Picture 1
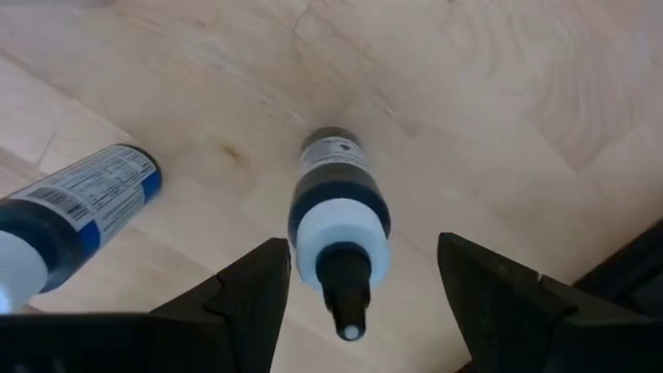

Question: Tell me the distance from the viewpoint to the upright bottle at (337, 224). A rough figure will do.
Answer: about 9cm

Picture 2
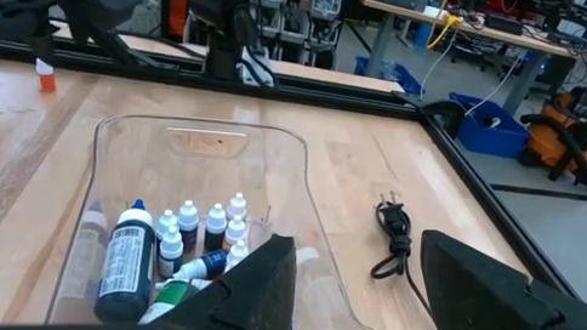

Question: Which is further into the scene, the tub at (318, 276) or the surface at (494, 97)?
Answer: the surface at (494, 97)

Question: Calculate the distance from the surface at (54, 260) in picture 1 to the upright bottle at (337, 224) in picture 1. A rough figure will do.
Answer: about 9cm

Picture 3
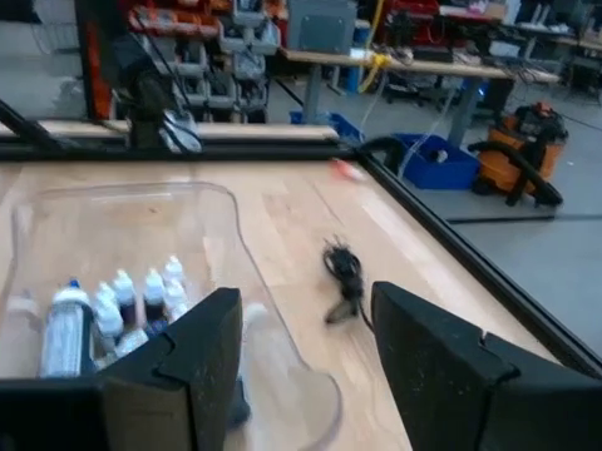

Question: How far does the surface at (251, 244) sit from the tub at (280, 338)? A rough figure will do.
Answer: about 14cm

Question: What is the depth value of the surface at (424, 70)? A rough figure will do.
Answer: about 242cm

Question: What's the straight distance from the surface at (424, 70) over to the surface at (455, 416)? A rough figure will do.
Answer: about 262cm

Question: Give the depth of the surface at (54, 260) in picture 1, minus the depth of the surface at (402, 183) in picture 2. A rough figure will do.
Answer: -42cm

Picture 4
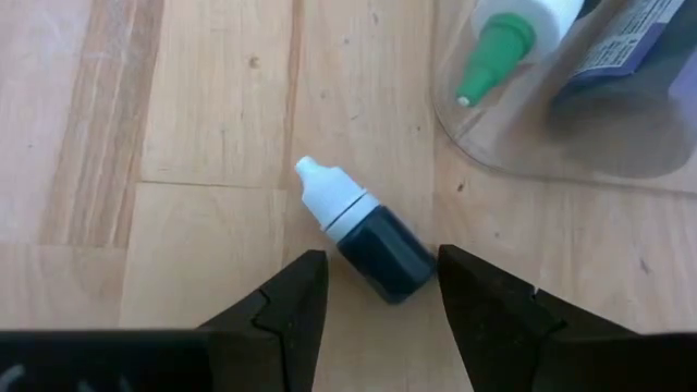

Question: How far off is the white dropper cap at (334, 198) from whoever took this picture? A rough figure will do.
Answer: about 10cm

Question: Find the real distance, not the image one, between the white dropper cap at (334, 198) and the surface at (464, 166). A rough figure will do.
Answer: about 4cm

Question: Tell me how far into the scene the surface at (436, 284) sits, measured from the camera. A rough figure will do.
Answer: about 10cm

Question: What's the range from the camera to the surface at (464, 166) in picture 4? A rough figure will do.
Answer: about 11cm

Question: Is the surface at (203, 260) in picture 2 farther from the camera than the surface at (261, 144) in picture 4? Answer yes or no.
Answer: yes

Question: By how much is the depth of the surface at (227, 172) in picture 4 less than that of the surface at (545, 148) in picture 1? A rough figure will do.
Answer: 7cm

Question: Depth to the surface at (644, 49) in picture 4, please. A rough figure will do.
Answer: about 9cm

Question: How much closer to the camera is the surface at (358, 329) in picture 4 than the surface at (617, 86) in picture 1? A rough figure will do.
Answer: 6cm

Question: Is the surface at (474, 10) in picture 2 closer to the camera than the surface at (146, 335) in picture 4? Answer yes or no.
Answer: no

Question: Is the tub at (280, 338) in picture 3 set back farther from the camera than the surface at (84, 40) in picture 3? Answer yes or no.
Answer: no

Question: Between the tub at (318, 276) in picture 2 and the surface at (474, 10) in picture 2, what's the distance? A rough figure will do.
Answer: about 284cm

